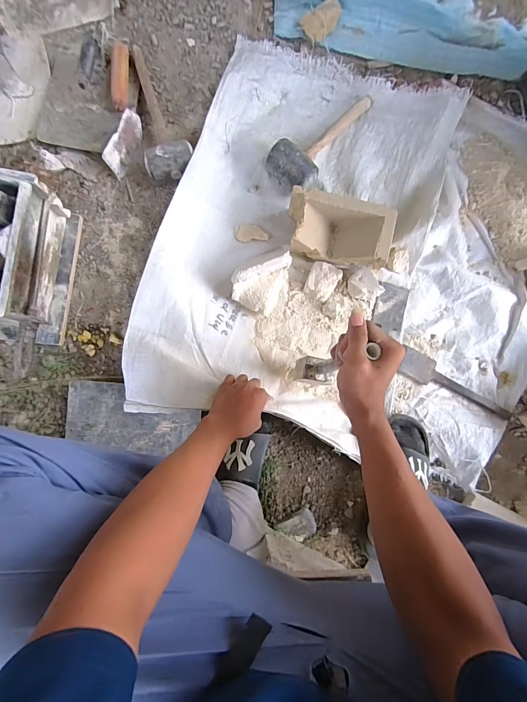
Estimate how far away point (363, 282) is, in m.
0.658
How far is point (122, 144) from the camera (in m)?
0.623
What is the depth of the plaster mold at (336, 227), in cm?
63.8
